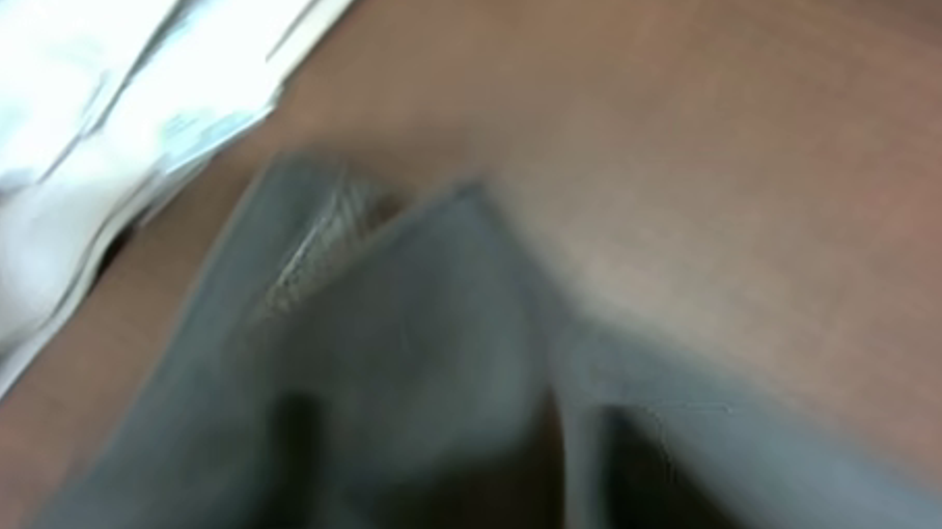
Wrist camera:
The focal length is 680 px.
Looking down the gripper's axis, the fingertips are behind the grey cloth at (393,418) by 6.3 centimetres.
